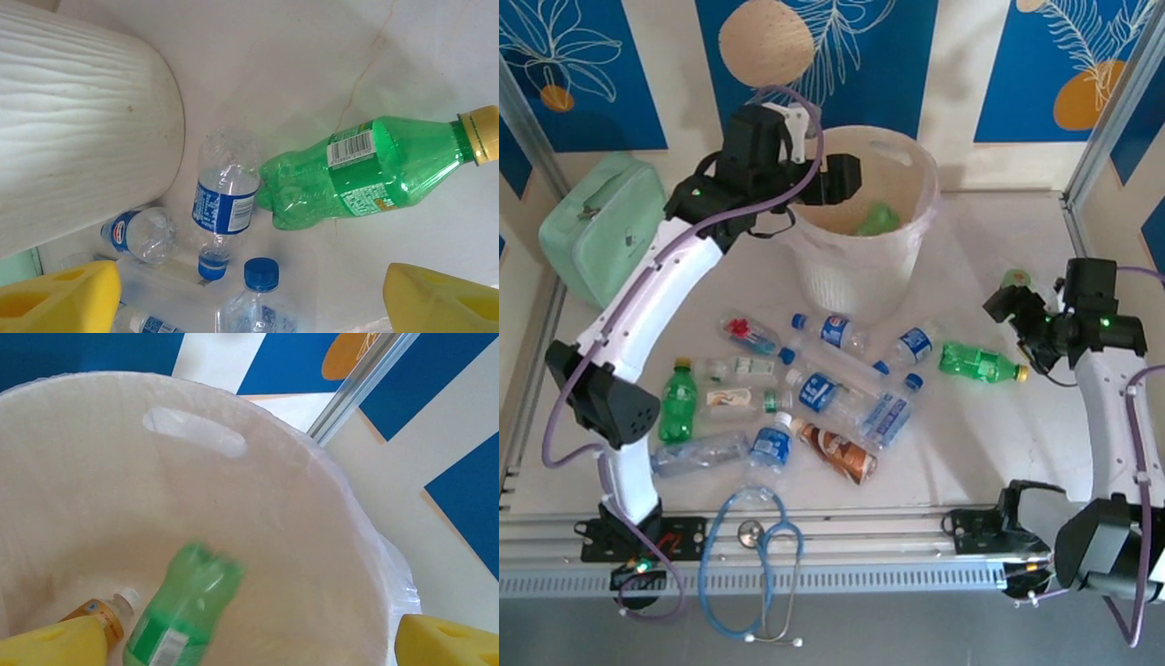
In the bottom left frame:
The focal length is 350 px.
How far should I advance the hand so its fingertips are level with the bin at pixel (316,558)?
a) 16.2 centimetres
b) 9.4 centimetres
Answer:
a
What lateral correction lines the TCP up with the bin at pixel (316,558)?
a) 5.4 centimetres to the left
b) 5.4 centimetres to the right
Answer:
b
